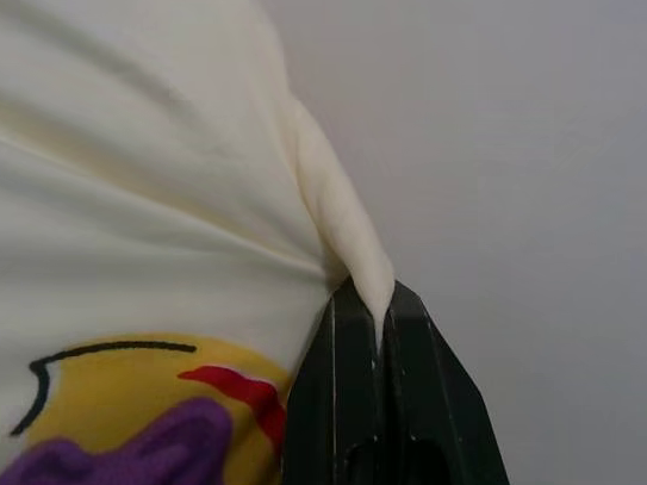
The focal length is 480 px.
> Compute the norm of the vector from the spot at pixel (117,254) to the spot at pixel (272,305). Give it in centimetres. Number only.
3.1
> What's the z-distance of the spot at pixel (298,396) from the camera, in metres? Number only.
0.072
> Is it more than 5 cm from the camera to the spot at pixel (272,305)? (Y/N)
Y.
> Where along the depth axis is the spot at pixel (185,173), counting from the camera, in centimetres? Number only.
9.1
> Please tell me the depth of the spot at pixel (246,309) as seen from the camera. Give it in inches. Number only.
3.8
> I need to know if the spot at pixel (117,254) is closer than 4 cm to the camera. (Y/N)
N.
